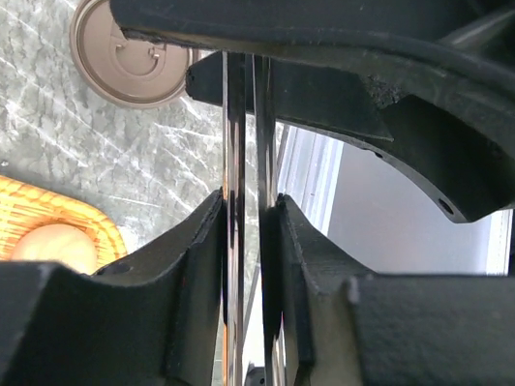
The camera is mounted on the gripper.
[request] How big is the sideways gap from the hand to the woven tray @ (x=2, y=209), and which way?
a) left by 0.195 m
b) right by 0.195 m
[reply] a
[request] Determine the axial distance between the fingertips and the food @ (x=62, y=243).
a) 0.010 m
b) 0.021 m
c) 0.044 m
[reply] c
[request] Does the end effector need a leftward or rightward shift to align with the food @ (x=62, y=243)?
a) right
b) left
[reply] b
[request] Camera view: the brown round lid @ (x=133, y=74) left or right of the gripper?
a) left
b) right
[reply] a
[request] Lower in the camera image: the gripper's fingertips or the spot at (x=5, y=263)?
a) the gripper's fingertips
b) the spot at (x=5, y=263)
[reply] b
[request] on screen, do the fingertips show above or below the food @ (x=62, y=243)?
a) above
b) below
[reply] a
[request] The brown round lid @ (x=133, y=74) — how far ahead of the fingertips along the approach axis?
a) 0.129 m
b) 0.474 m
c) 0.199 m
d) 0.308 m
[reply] c
